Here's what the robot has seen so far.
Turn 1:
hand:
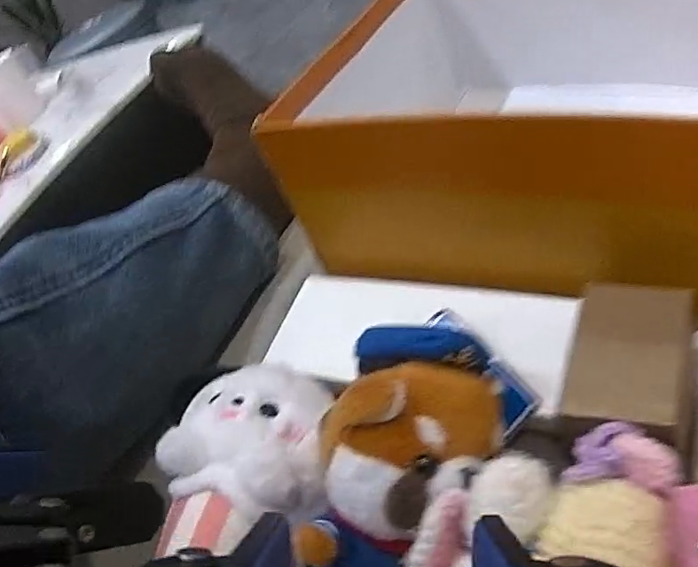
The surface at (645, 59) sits 39.4 cm from the camera.
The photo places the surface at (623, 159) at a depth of 21.8 cm.
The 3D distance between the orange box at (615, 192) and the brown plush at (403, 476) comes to 13.1 cm.
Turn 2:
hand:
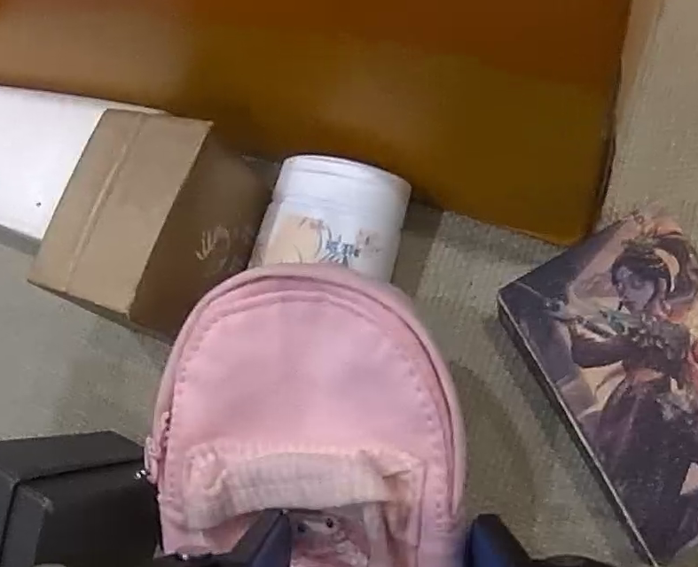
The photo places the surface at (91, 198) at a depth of 17.5 cm.
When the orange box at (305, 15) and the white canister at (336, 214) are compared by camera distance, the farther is the white canister.
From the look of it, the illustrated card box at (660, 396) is 16.0 cm from the camera.
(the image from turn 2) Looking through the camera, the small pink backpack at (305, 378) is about 13.3 cm away.
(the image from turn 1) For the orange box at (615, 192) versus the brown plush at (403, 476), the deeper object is the orange box.
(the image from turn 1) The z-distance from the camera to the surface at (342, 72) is 35.0 cm.
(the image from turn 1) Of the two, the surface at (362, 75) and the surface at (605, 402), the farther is the surface at (362, 75).
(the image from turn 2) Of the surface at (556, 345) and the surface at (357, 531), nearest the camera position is the surface at (357, 531).
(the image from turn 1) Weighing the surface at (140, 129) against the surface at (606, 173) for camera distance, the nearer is the surface at (606, 173).
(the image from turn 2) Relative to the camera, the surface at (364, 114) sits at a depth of 17.3 cm.
